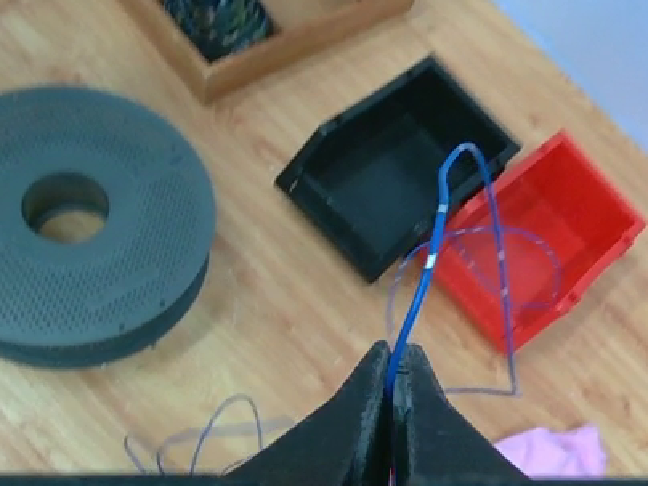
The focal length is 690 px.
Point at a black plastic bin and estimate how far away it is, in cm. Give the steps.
Location: (360, 177)
Endpoints: (319, 227), (470, 98)
Apparent span = √((470 - 319)² + (227 - 98)²) = 199 px
Real span ≈ 18.0 cm
Depth = focal length × real span / apparent span = 690 × 18.0 / 199 = 62.4 cm
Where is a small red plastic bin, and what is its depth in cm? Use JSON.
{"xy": [562, 204], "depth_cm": 69.0}
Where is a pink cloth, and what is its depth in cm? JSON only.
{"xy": [554, 456], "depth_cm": 56.3}
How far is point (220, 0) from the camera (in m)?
0.587
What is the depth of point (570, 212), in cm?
69.0
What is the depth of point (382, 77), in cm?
69.6
